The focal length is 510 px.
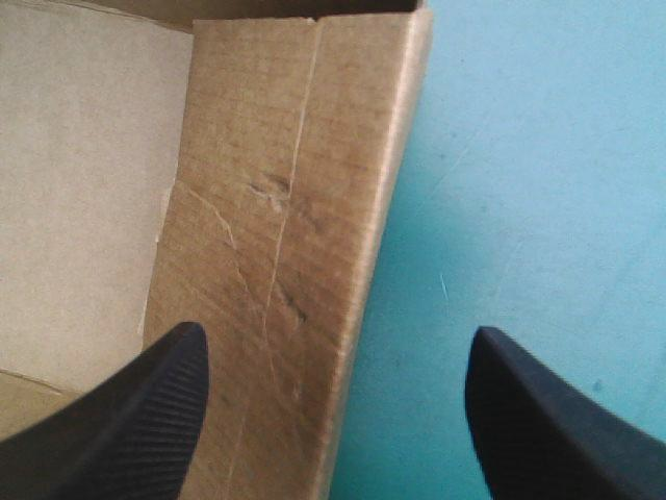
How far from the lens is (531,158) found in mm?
214

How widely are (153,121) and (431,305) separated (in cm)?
14.5

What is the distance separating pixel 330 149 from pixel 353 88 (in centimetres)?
1.5

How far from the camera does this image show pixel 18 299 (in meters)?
0.240

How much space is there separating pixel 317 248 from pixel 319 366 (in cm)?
2.8

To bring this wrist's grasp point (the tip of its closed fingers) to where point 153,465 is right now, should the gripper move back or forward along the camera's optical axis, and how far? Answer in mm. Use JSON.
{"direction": "back", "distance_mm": 32}

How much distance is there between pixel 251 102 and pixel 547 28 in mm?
131

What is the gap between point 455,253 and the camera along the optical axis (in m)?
0.222

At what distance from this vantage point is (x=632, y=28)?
0.671ft

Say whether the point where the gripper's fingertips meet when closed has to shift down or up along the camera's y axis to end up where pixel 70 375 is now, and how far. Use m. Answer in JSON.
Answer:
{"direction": "down", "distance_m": 0.038}

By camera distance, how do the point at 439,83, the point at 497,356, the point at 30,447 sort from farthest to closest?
1. the point at 439,83
2. the point at 497,356
3. the point at 30,447

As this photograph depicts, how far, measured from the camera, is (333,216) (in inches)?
4.77

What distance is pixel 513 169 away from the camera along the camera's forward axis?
0.707ft

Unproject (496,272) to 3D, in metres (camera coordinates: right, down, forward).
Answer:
(0.071, 0.020, 0.221)

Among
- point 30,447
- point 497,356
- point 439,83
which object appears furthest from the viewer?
point 439,83

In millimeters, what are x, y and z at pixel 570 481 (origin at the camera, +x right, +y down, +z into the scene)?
(34, 36, 74)

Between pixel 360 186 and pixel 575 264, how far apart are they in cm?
14.2

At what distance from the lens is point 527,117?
21.3cm

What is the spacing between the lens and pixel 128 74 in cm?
22.3

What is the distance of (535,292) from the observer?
0.220 m

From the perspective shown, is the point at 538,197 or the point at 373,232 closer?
the point at 373,232

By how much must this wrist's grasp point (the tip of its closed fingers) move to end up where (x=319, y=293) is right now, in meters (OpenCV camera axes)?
(-0.004, -0.016, 0.001)

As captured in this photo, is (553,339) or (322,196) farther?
(553,339)

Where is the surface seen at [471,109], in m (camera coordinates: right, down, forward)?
(0.058, -0.048, 0.215)

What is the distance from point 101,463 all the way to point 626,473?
0.069m

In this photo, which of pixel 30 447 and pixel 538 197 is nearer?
pixel 30 447

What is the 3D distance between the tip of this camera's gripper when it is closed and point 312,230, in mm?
32
